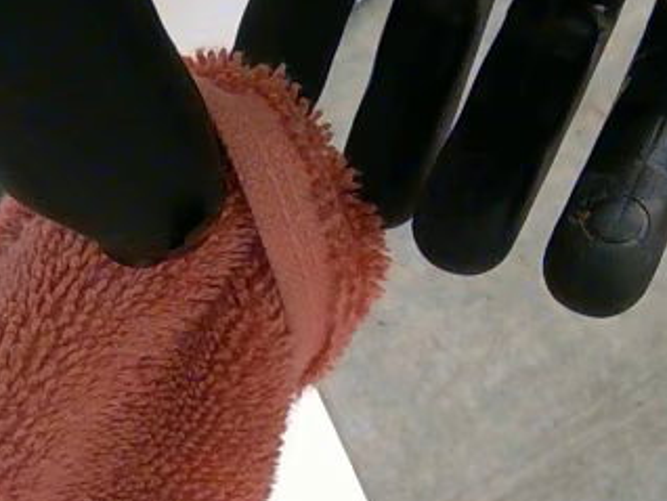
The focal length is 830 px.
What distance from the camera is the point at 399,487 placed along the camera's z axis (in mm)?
805

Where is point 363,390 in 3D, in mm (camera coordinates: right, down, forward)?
(32, 147, 859)

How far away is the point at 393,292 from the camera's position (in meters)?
0.873

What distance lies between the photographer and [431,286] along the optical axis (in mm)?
851

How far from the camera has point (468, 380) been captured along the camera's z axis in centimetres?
79.8

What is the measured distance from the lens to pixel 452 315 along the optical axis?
82.8 centimetres

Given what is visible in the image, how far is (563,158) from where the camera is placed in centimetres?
80.9

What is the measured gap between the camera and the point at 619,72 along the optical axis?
80.2 cm

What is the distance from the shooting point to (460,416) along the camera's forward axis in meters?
0.791

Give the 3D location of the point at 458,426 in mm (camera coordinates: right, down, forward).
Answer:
(120, 170, 789)

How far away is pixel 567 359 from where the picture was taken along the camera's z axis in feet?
2.461
